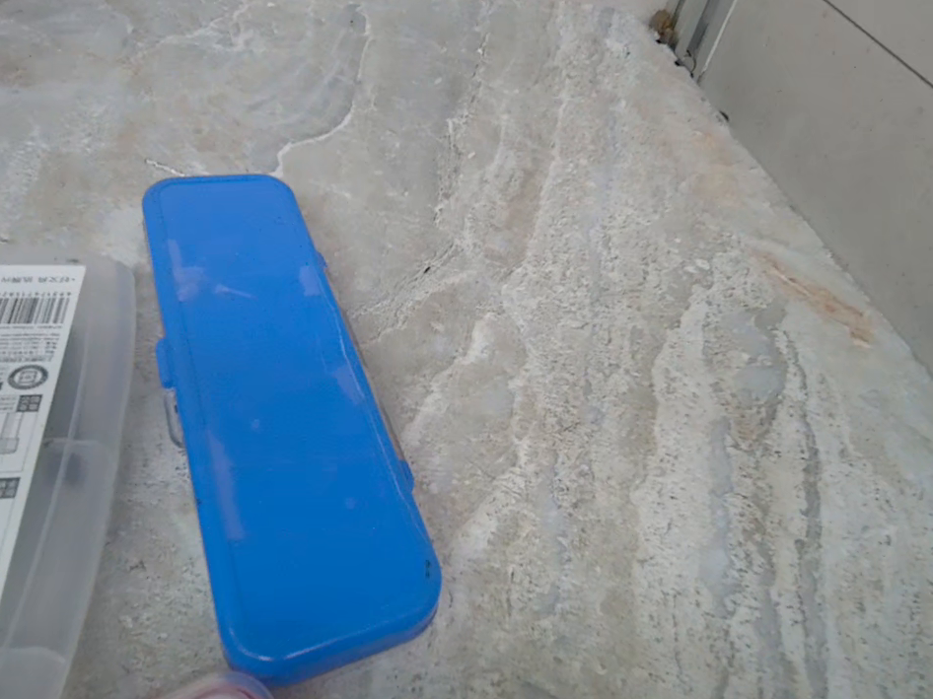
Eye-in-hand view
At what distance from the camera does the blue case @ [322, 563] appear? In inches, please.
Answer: 6.0 inches
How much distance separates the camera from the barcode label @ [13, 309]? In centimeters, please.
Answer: 18.4 centimeters
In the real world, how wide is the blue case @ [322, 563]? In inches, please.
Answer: 2.0 inches
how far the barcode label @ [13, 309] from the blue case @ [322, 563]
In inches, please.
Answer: 4.4 inches
